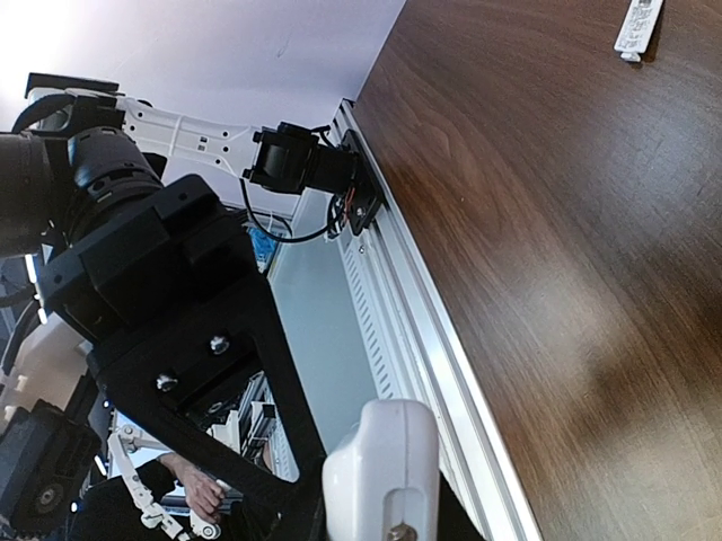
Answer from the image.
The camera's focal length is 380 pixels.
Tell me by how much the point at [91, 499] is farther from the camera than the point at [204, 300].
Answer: 54.0cm
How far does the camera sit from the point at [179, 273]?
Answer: 10.2cm
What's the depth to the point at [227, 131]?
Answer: 41.1cm
